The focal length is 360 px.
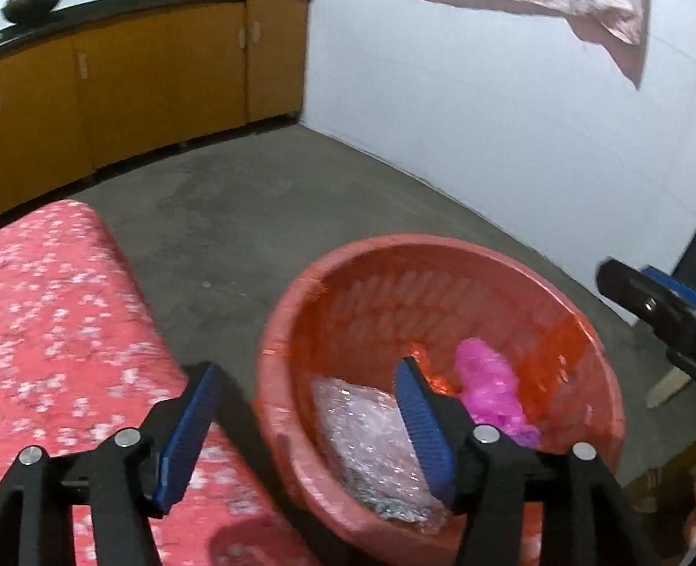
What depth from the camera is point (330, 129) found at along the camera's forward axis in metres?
1.744

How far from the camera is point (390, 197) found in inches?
53.73

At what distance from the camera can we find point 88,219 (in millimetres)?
289

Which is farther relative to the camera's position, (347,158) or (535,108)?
(347,158)

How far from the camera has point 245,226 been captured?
112.6 centimetres

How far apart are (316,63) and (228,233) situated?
1.110 m

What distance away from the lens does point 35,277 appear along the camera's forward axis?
0.216 metres

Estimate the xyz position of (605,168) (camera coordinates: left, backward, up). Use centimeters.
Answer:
(-84.7, -88.4, 35.7)

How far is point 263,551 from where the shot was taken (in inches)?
4.98

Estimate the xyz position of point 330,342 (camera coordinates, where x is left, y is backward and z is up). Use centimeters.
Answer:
(1.5, -31.3, -5.3)

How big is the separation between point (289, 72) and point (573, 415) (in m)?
1.867

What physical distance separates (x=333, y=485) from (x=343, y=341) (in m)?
0.186

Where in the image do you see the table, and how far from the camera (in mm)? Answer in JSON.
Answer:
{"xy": [10, 340], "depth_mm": 169}

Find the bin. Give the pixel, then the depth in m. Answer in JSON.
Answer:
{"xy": [425, 258], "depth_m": 0.325}

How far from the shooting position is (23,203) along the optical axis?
0.994 m

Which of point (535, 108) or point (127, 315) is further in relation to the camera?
point (535, 108)

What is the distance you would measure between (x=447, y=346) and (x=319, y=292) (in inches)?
7.45

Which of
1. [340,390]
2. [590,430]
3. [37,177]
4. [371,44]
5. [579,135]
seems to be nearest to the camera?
[590,430]

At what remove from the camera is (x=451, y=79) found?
1146mm
